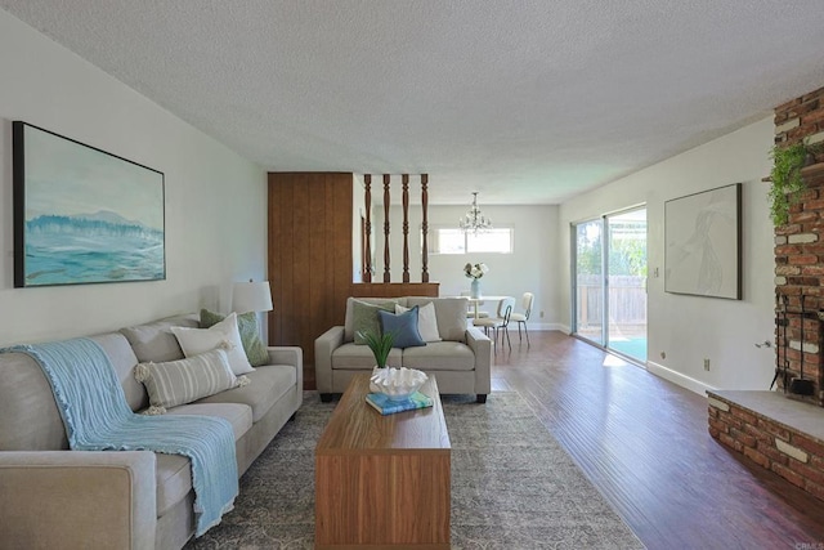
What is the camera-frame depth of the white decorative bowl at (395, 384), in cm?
250.0
